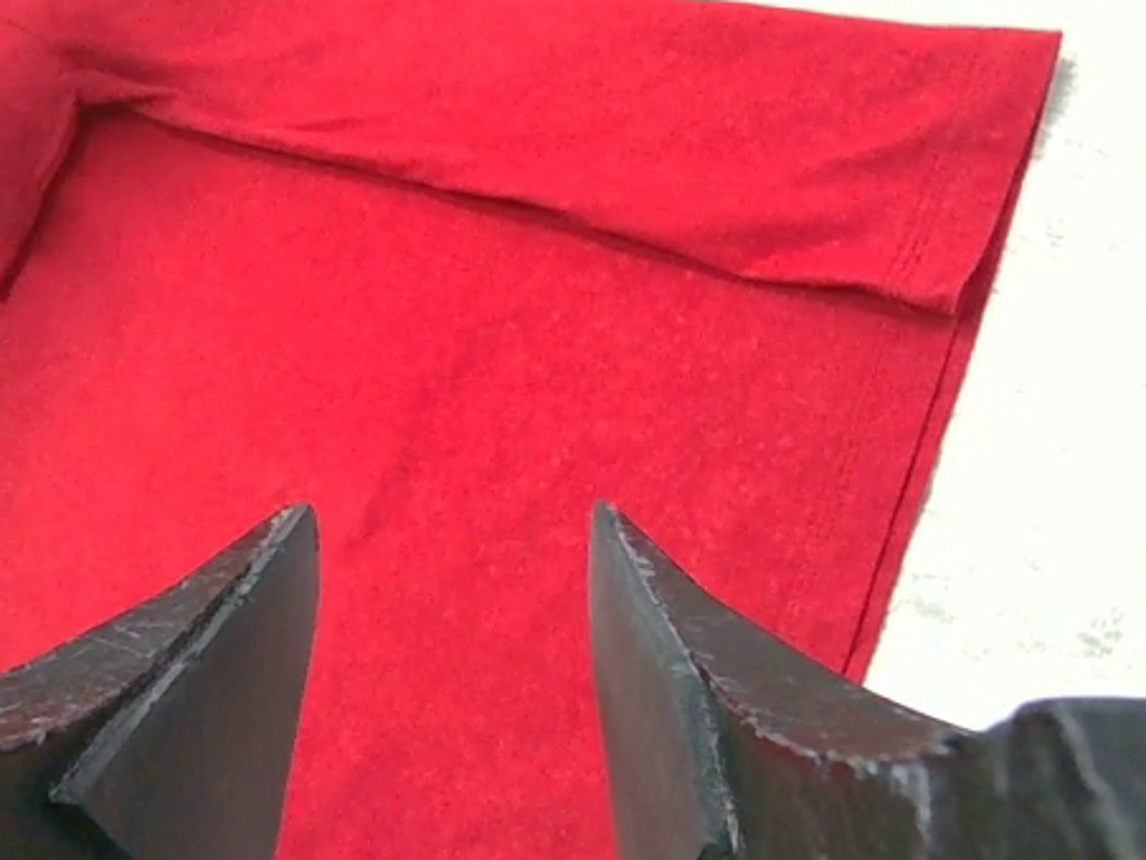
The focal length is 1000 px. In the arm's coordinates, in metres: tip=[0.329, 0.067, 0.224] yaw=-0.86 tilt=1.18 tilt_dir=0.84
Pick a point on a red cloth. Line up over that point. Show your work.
Red cloth: pixel (214, 229)
Spot straight below the gripper: (654, 629)
Offset right in the picture ≈ -0.185 m
Offset up in the picture ≈ 0.175 m
Picture right, in the arm's axes = (cos(yaw), sin(yaw)) = (cos(-0.86), sin(-0.86)) = (0.652, -0.758)
Picture up, in the arm's axes = (-sin(yaw), cos(yaw)) = (0.758, 0.652)
Move = offset right · picture right + offset up · picture up = -0.185 · (0.652, -0.758) + 0.175 · (0.758, 0.652) = (0.012, 0.254) m
Target = tip + move = (0.329, 0.067) + (0.012, 0.254) = (0.341, 0.321) m
Distance to move = √(0.012² + 0.254²) = 0.254 m
Lined up before moving (within 0.02 m)? 0.254 ≥ 0.02, so no
